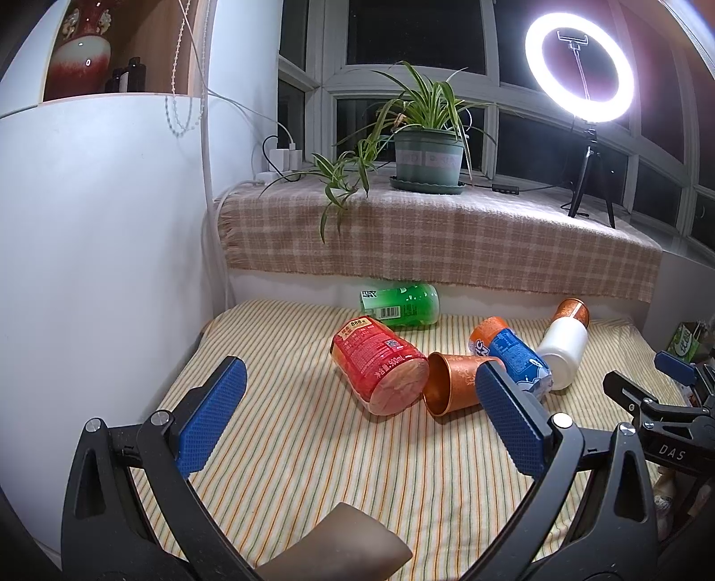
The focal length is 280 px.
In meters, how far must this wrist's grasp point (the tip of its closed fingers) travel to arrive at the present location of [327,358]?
0.26

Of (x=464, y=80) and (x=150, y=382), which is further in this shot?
(x=464, y=80)

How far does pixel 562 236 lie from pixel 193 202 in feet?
2.07

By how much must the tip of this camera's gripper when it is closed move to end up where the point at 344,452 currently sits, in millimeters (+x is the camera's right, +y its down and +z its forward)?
(-14, 140, 116)

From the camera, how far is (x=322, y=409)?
11.69 inches

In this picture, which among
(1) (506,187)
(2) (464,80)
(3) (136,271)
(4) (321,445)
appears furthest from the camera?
(2) (464,80)

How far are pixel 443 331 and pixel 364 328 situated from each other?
0.18 metres

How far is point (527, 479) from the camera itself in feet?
0.64

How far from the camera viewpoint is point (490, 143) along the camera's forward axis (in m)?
0.94

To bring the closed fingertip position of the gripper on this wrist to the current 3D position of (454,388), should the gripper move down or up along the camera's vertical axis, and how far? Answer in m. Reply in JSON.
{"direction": "down", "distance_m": 0.072}

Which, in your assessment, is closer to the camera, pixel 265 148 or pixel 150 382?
pixel 150 382

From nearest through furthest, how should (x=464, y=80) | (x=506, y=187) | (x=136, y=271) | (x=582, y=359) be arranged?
1. (x=136, y=271)
2. (x=582, y=359)
3. (x=506, y=187)
4. (x=464, y=80)

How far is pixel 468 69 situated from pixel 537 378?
1117 mm

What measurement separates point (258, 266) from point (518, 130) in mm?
1119

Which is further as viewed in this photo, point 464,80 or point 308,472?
point 464,80

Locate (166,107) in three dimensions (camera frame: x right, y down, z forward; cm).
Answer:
(-28.9, -26.7, 27.4)

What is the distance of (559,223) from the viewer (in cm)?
36.1

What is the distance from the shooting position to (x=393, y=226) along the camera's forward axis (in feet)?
1.35

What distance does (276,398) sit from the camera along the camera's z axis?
0.31 metres

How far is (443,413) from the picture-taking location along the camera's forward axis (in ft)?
0.85

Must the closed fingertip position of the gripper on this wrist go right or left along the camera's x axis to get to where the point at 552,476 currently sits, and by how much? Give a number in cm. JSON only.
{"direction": "right", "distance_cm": 4.8}

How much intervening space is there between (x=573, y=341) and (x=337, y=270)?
0.39m

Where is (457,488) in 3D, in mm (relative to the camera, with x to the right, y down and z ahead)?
(97, 200, 201)

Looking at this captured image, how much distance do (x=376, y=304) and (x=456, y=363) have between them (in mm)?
167

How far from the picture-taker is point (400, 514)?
0.598ft

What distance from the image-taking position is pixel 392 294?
1.398 ft

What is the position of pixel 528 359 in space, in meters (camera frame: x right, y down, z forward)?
(0.205, 0.090, 0.276)
